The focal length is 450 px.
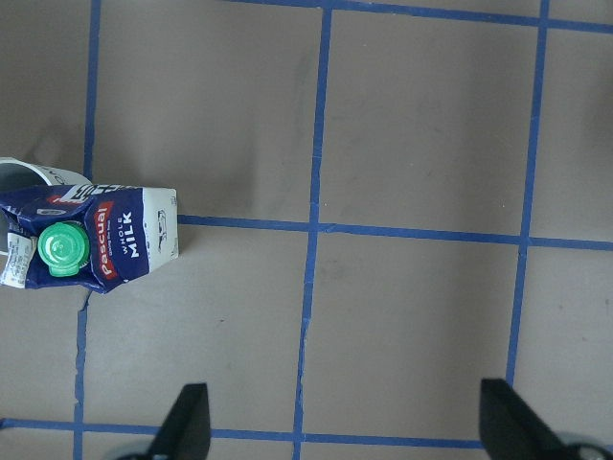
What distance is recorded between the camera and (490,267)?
0.50m

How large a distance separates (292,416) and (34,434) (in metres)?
0.29

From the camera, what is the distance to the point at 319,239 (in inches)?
19.28

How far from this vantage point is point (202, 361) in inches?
19.45

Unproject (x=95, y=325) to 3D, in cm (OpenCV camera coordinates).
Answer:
(-23.3, 10.4, 48.7)

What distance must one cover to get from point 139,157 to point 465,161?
354 millimetres

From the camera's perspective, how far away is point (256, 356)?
49.6 cm

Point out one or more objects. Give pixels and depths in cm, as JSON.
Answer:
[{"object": "milk", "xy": [91, 244], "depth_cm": 32.8}]

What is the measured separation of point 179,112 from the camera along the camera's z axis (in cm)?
47.4

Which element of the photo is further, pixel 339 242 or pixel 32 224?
pixel 339 242

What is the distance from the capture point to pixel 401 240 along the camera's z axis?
493mm

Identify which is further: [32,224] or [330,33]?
[330,33]

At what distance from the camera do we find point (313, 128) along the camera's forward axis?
0.48 meters

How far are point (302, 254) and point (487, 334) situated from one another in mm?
229

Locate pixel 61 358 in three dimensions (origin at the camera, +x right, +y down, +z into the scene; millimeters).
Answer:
(-271, 142, 488)

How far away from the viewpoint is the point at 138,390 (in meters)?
0.49

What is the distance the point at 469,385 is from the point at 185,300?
33.5 cm

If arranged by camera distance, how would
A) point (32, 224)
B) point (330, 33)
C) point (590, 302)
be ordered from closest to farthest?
point (32, 224) → point (330, 33) → point (590, 302)
